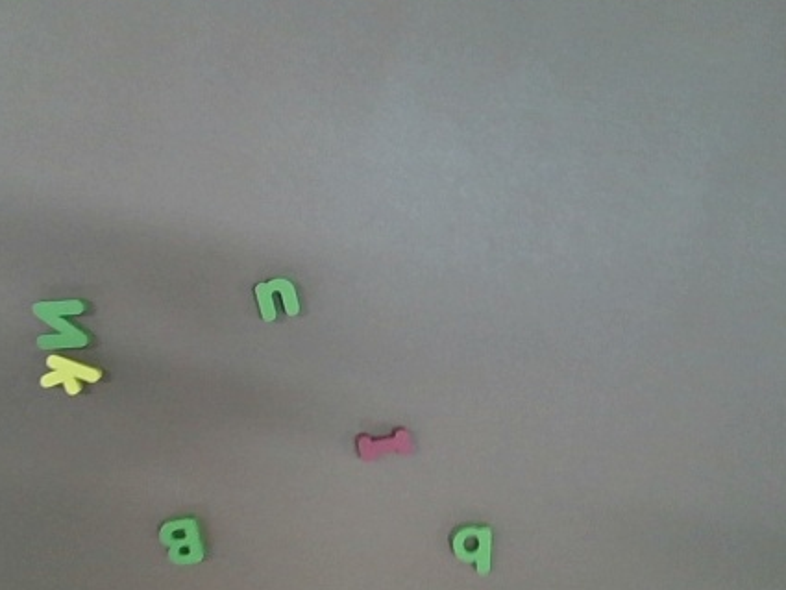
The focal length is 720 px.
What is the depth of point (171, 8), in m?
0.407
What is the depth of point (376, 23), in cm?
40.5
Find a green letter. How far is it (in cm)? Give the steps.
Pixel: (180, 533)
Endpoints: (176, 519), (188, 565)
Span in the image = √((188 - 176)² + (565 - 519)²) = 48 px
Physical span ≈ 3.3 cm
Depth = focal length · physical span / span in the image = 720 · 3.3 / 48 = 49.5 cm
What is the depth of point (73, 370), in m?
0.443
